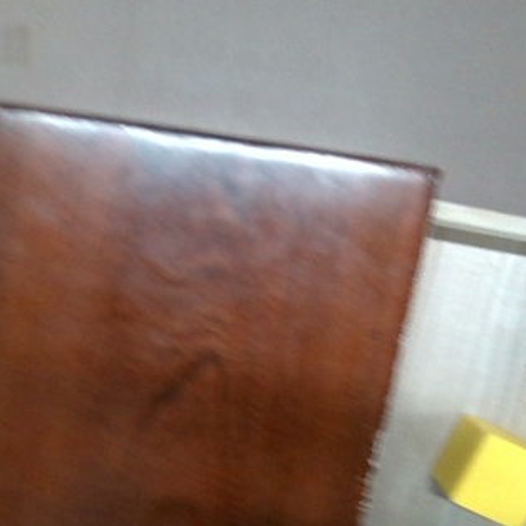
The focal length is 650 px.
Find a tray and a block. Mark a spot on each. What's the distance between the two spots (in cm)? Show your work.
Tray: pixel (486, 334), depth ≈ 42.6 cm
Block: pixel (496, 469), depth ≈ 39.3 cm
Gap in the image plane ≈ 8.4 cm
Depth gap = 42.6 - 39.3 = 3.3 cm
Total distance = √(gap in the image plane² + depth gap²) = √(8.4² + 3.3²) = 9.0 cm
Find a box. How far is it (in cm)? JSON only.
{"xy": [168, 434], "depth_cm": 36.6}
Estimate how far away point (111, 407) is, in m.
0.367
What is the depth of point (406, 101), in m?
0.514
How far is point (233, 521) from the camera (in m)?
0.371
